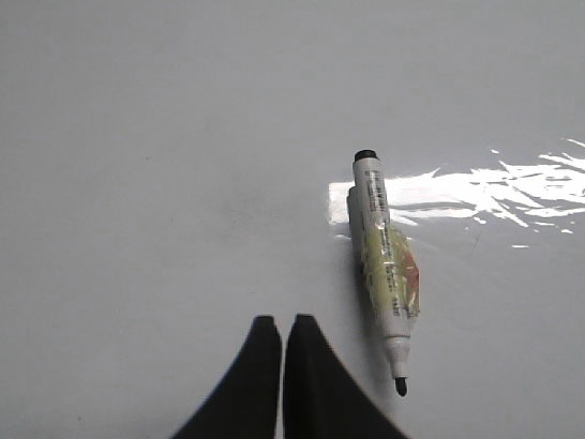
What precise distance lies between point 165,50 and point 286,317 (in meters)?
0.199

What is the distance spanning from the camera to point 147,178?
0.316 meters

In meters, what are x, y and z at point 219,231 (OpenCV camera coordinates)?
(-0.042, 0.007, 0.302)

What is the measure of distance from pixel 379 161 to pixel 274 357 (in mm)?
216

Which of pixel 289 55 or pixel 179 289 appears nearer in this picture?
pixel 179 289

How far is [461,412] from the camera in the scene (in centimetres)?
26.2

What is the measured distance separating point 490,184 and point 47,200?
0.851 feet

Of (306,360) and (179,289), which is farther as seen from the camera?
(179,289)

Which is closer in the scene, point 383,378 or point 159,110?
point 383,378

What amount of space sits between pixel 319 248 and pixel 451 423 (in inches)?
4.26

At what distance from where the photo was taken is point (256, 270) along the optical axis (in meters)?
0.293

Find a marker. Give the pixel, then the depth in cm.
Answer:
[384, 268], 26.6 cm

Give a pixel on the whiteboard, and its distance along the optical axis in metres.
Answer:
[133, 129], 0.330 metres

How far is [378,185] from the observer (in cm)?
28.6

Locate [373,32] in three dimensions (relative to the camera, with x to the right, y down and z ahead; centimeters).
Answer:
(5.5, -12.6, 35.6)

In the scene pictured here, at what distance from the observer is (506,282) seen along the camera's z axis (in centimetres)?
28.8

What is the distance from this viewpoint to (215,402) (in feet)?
0.263

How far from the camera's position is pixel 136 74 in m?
0.347

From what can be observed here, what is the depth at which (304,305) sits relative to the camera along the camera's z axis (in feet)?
0.934
